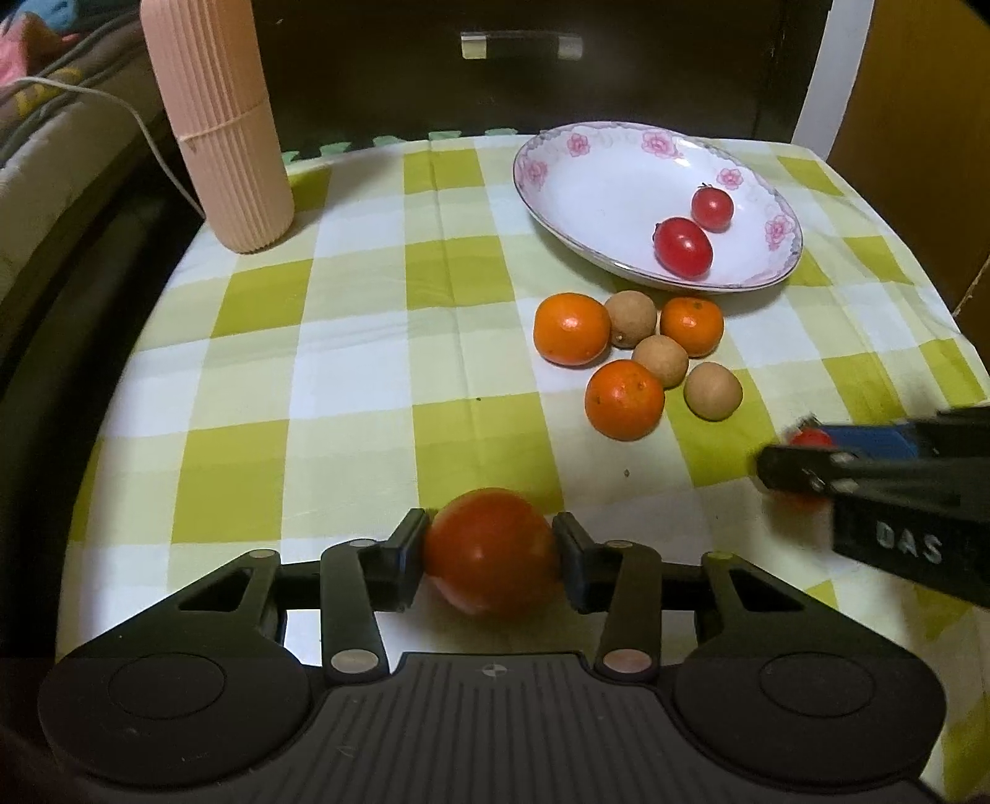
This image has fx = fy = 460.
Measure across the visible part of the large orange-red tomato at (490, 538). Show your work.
Physical span ≈ 3.7 cm
Edges: (490, 487), (490, 615)
Span in the image = 615 - 487 = 128 px
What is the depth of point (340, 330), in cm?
21.3
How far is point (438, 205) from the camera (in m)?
0.268
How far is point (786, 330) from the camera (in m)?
0.218
